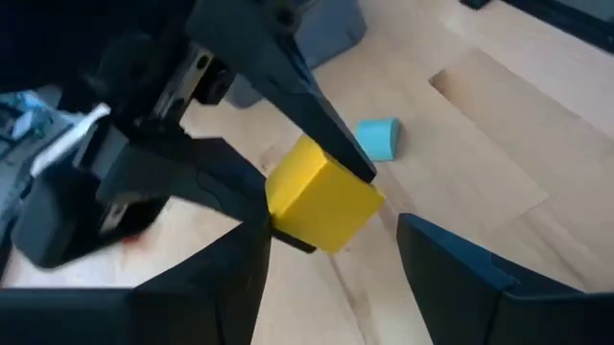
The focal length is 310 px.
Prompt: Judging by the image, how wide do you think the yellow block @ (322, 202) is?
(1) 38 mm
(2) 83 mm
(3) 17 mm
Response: 1

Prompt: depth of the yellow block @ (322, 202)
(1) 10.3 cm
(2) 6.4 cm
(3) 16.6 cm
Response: 1

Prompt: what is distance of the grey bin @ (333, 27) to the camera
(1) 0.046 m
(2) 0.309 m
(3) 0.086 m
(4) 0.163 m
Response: 2

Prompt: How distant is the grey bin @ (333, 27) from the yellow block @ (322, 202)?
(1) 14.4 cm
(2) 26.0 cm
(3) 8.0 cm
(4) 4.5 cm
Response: 2

